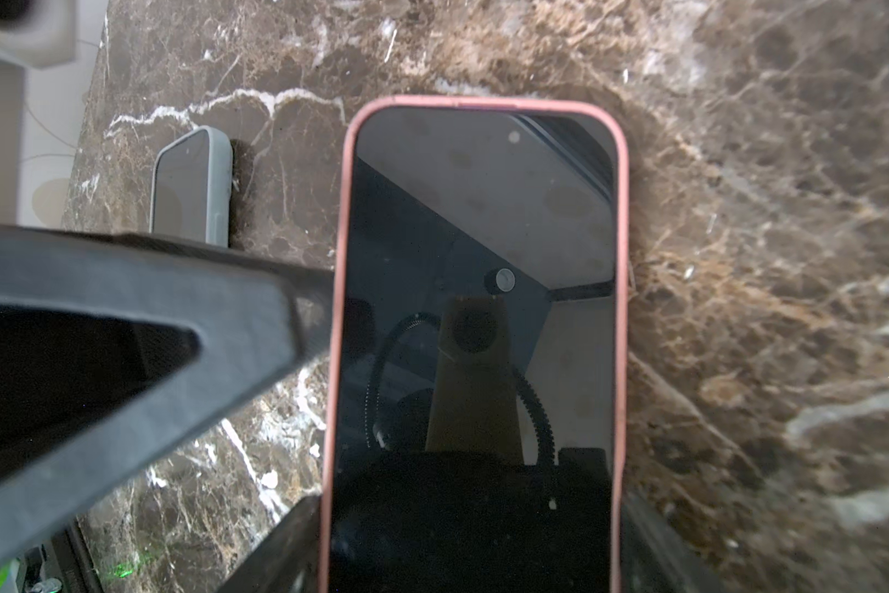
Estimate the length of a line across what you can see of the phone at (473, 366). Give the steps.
Physical size ≈ 7.6 cm
Edge pixels: (330, 365), (625, 369)
Apparent size = sqrt((625 - 330)^2 + (369 - 365)^2) = 295 px
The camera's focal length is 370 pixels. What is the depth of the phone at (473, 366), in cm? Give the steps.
Depth = focal length * physical size / apparent size = 370 * 7.6 / 295 = 9.5 cm
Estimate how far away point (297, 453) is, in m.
0.164
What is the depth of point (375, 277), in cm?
9.5
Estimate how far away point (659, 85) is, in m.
0.100
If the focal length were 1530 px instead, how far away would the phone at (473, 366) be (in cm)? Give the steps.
Depth = focal length * physical size / apparent size = 1530 * 7.6 / 295 = 39.4 cm
